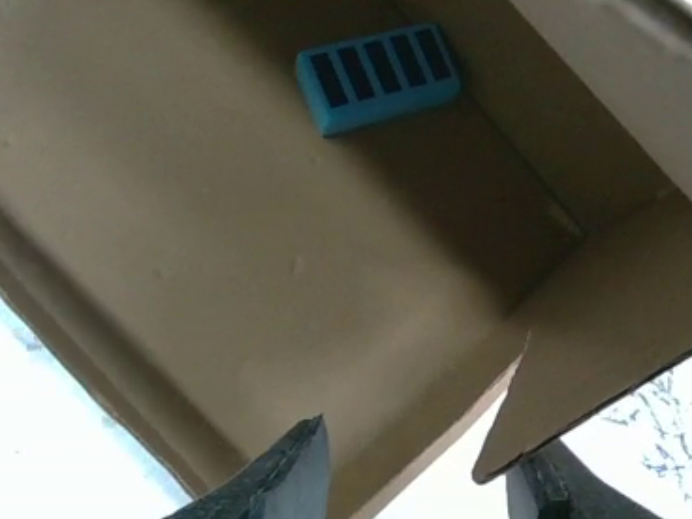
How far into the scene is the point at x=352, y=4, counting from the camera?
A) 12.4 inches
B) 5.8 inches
A) 12.4 inches
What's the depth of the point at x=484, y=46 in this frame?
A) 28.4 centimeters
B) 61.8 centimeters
A) 28.4 centimeters
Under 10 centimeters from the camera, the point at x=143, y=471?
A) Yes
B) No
B) No
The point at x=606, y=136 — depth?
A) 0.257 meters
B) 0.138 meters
A) 0.257 meters
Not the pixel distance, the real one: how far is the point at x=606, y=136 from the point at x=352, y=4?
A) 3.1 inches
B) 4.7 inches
B) 4.7 inches
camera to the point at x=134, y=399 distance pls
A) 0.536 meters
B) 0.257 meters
B) 0.257 meters
